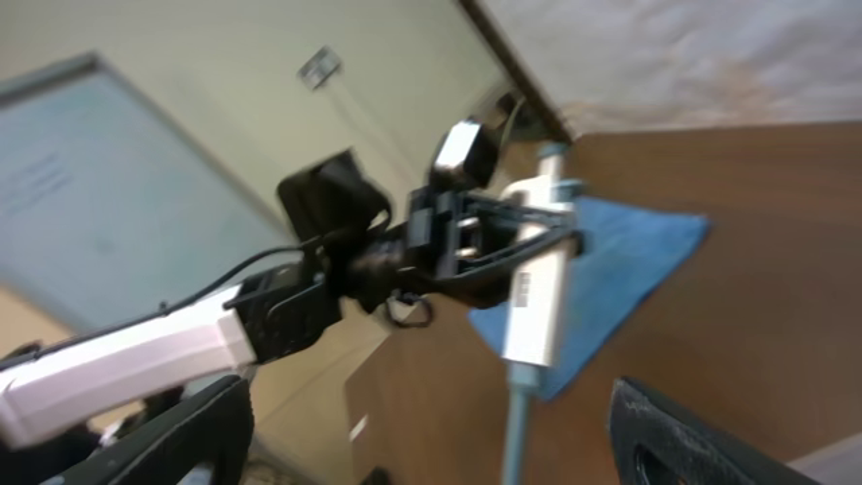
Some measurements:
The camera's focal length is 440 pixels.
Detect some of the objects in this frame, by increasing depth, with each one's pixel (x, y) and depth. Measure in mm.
blue cloth: [631, 249], 630 mm
whiteboard: [602, 65], 794 mm
white wall outlet: [325, 62], 1594 mm

